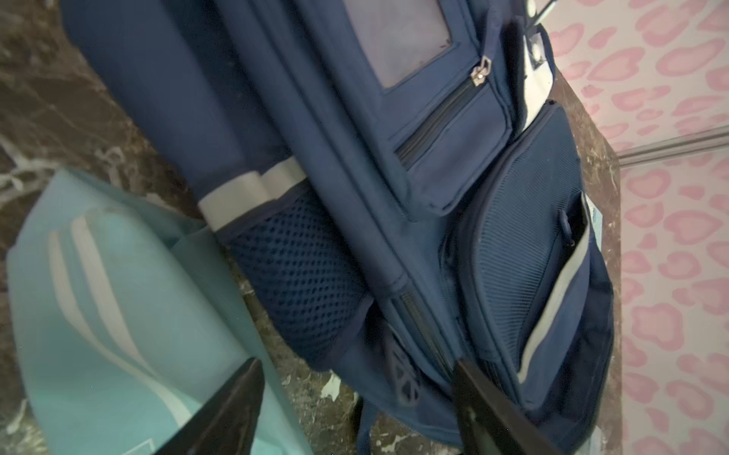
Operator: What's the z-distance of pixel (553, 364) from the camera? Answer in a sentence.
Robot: The depth is 0.198 m.
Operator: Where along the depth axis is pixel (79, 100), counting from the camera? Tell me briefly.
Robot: Around 0.122 m.
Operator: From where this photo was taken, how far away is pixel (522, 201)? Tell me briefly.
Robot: About 0.183 m from the camera.
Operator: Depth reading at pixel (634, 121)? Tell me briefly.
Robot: Close to 0.561 m.
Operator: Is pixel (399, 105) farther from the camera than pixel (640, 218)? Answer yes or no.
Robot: No
